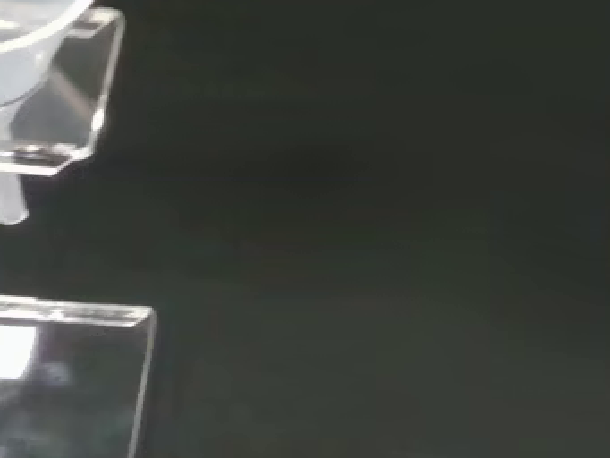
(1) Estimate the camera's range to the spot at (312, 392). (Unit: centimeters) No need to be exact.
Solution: approximately 51 cm
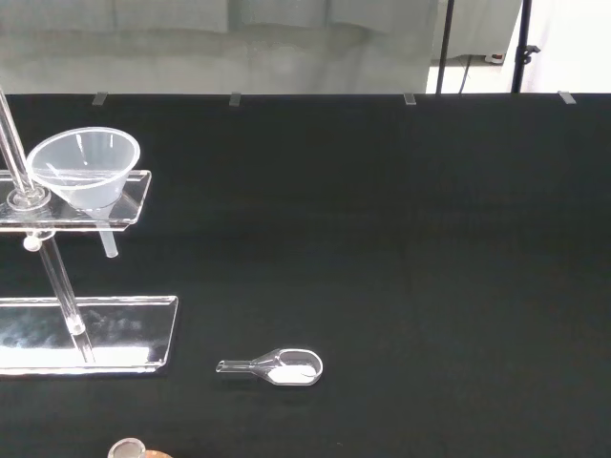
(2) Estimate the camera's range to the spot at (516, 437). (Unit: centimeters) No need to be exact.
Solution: approximately 55 cm
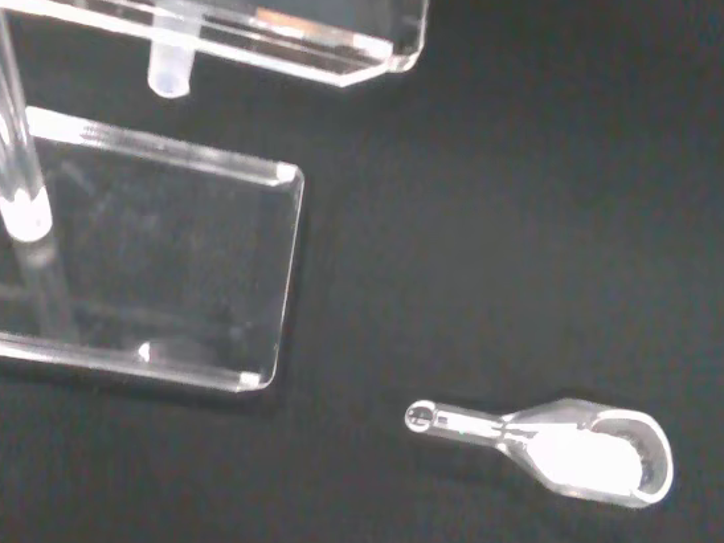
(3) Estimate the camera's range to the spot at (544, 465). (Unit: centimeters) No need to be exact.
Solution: approximately 32 cm
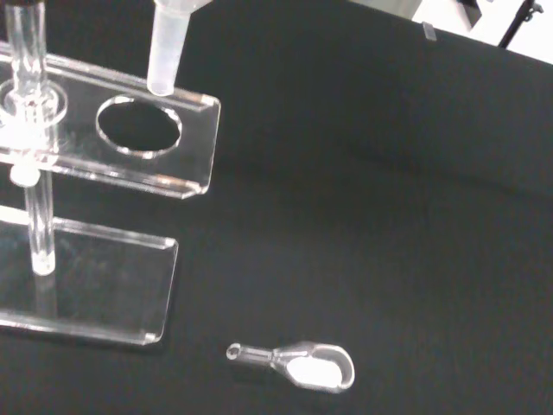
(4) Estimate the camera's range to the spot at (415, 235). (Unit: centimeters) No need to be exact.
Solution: approximately 57 cm
